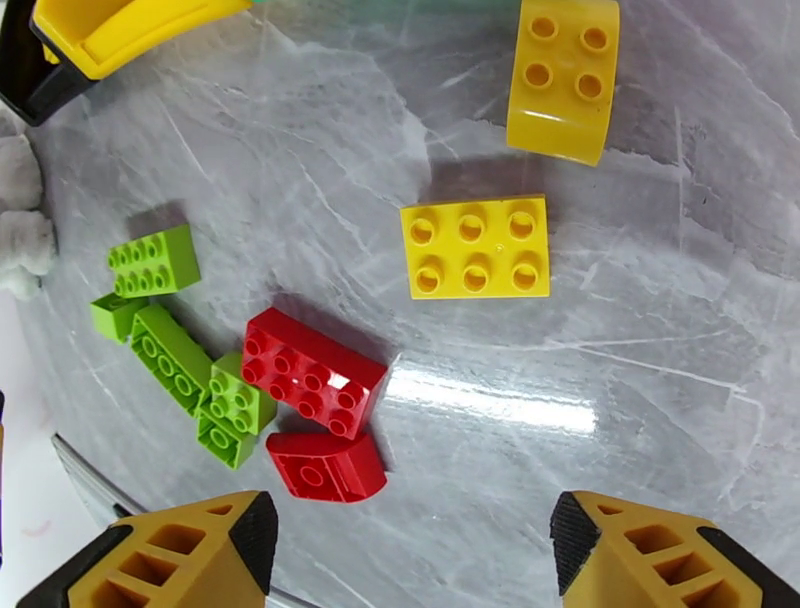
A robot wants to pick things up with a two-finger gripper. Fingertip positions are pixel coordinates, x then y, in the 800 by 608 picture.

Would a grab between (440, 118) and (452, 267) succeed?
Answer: No

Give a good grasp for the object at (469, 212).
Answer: [[474, 165], [487, 314]]

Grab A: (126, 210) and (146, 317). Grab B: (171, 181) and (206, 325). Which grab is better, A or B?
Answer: B

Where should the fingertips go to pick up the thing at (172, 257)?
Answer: [[148, 215], [180, 305]]

